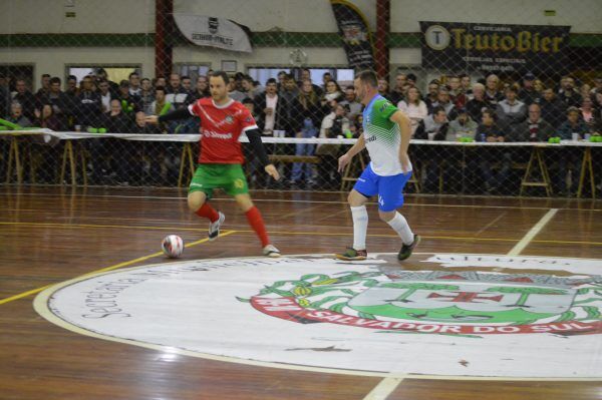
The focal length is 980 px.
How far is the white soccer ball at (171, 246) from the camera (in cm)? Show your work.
Edges: (172, 234), (172, 258)
Physical size ≈ 18.0 cm
Apparent size = 258 - 234 = 24 px
Depth = focal length × physical size / apparent size = 980 × 18.0 / 24 = 735.0 cm
